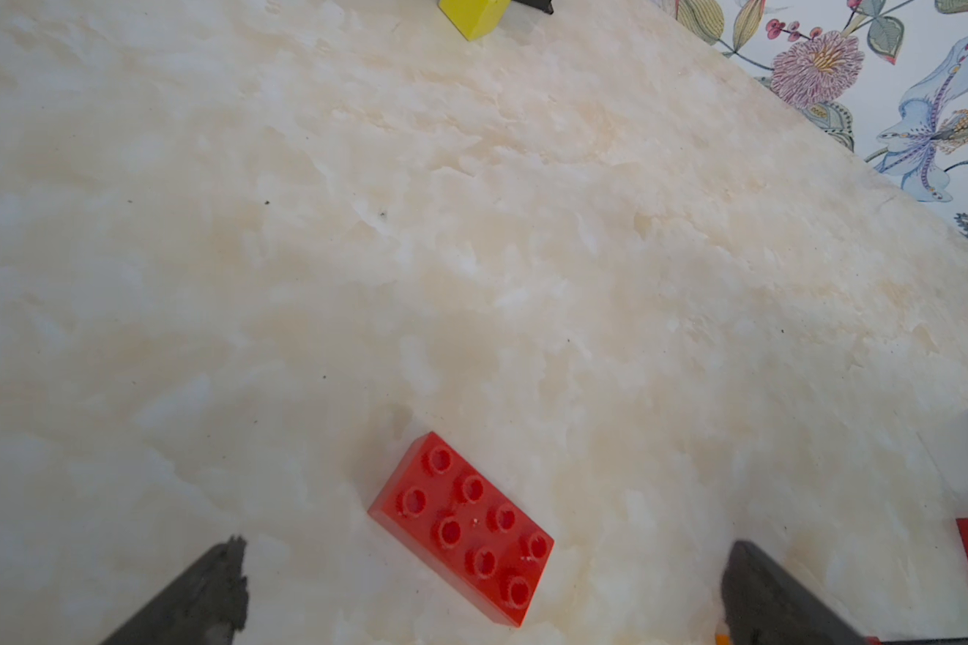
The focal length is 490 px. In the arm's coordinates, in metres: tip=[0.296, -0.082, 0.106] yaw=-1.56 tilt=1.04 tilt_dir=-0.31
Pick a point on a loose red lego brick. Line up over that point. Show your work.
Loose red lego brick: pixel (463, 528)
Where the gripper would land: (355, 573)
Offset right in the image ≈ 0.031 m
Offset up in the image ≈ 0.013 m
Image right, in the arm's axes = (cos(yaw), sin(yaw)) = (cos(-1.56), sin(-1.56)) = (0.011, -1.000)
Image up, in the arm's axes = (-sin(yaw), cos(yaw)) = (1.000, 0.011)
Move = offset right × image right + offset up × image up = 0.031 × (0.011, -1.000) + 0.013 × (1.000, 0.011) = (0.013, -0.031) m
New position = tip + move = (0.296, -0.082) + (0.013, -0.031) = (0.309, -0.113) m
Distance to move = √(0.013² + (-0.031)²) = 0.034 m
Already lined up (within 0.02 m)? 0.034 ≥ 0.02, so no
